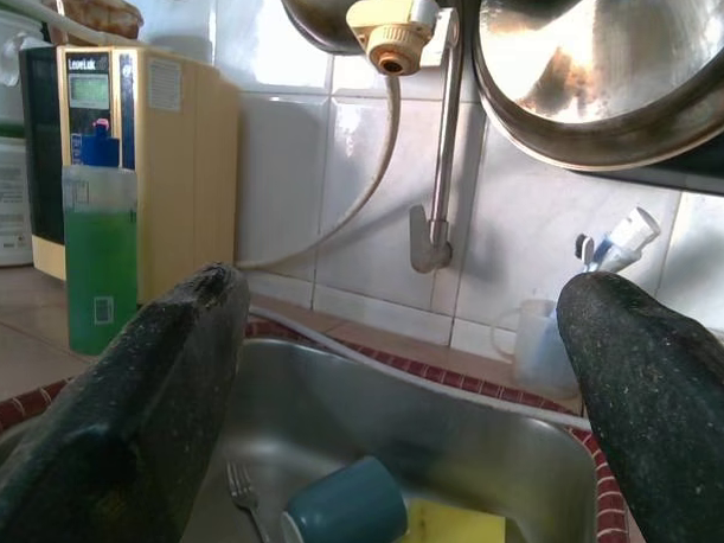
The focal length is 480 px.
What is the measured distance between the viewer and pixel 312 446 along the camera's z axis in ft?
1.80

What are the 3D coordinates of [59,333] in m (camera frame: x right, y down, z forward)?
(-0.304, 0.063, 0.480)

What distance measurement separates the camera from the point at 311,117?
59.2 centimetres

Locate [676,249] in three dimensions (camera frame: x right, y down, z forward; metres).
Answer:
(0.291, -0.020, 0.439)

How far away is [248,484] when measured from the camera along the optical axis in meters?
0.52

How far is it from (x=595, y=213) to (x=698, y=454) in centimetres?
44.9

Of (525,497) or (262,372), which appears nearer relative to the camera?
(525,497)

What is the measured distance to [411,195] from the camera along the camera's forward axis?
546 mm

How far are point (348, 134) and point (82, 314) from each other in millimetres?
343

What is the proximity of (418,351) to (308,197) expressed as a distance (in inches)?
9.34

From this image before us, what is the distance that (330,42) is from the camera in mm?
491

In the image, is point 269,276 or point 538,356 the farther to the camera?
point 269,276

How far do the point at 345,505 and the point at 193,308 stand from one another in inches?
15.43

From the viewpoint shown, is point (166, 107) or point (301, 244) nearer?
point (166, 107)

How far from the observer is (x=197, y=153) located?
54.6 cm

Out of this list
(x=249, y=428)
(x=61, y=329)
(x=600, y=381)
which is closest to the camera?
(x=600, y=381)

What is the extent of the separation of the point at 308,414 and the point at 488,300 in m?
0.24

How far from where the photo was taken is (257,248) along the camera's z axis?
654 millimetres

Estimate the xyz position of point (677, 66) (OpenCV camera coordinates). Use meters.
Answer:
(0.228, -0.148, 0.341)

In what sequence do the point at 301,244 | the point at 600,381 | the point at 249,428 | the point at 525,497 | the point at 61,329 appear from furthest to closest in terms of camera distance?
1. the point at 301,244
2. the point at 249,428
3. the point at 61,329
4. the point at 525,497
5. the point at 600,381

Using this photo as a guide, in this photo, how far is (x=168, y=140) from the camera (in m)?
0.50

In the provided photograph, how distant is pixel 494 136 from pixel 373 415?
1.047 feet

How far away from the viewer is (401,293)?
0.57m
